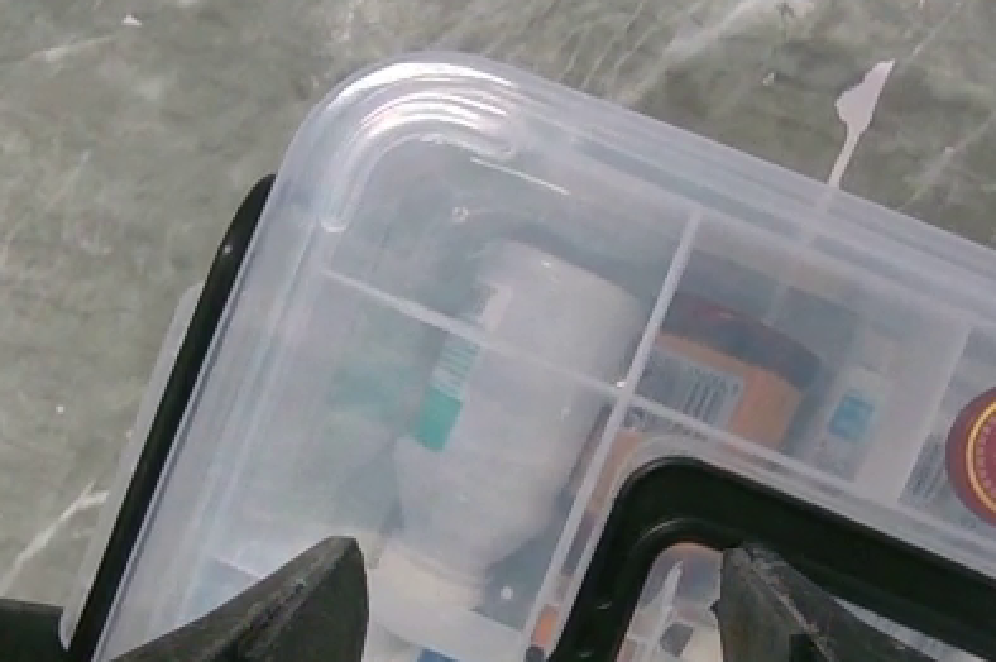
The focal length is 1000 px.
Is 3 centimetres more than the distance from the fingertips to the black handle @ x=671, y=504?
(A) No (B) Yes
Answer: (B) Yes
